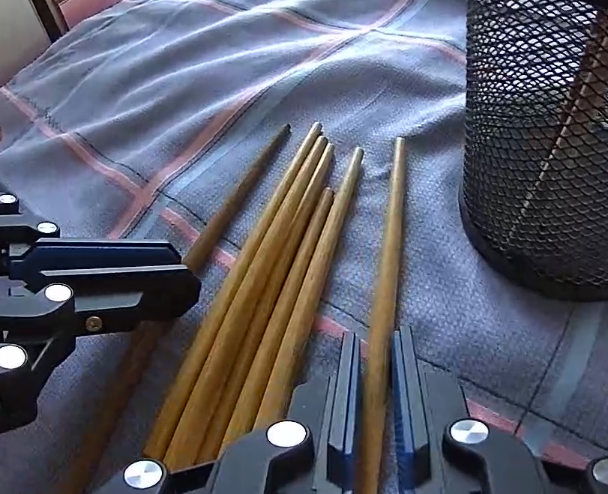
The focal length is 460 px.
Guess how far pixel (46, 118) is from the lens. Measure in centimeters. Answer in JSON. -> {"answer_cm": 27.5}
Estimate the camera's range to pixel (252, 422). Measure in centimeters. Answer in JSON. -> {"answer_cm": 12.2}
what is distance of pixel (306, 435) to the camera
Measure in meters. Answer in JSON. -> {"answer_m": 0.082}
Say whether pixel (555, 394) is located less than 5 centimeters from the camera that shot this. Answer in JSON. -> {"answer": false}
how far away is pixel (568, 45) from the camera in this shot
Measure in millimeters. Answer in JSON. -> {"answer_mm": 71}
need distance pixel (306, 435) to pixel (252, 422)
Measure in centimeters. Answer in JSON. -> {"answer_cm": 4.4}
